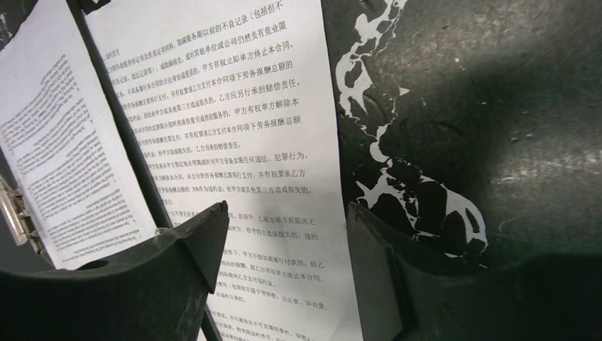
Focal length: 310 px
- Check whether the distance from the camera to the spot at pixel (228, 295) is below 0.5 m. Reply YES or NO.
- YES.
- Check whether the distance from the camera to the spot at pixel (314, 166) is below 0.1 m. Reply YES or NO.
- NO.
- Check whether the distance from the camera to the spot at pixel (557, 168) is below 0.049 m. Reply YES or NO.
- NO.
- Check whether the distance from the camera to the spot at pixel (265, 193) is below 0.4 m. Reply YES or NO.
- YES.
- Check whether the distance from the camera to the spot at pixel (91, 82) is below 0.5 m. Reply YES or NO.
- YES.
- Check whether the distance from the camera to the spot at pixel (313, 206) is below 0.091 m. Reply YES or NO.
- NO.
